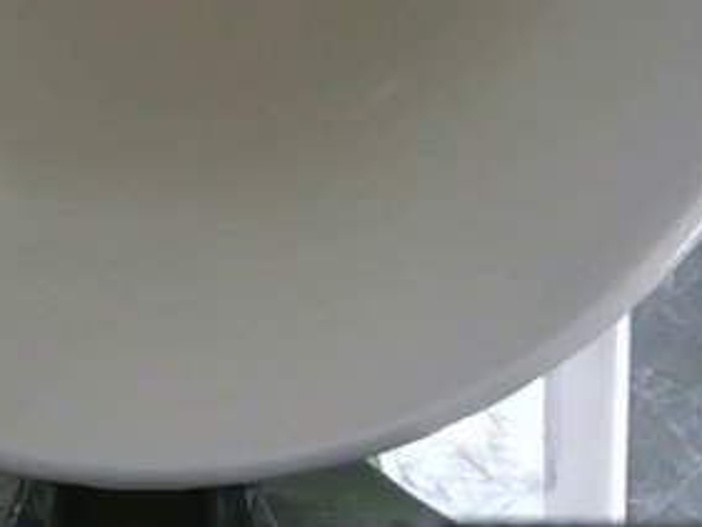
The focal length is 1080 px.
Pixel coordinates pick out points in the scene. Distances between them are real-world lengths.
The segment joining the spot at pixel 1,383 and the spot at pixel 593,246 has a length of 47 mm.
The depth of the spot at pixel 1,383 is 81 mm.
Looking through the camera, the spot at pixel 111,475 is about 81 mm away.
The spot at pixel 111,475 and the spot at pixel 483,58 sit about 50 mm from each other.
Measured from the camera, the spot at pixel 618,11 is 93 mm away.
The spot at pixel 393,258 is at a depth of 93 mm.
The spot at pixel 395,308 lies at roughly 90 mm from the camera.
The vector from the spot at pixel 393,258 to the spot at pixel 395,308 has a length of 5 mm.
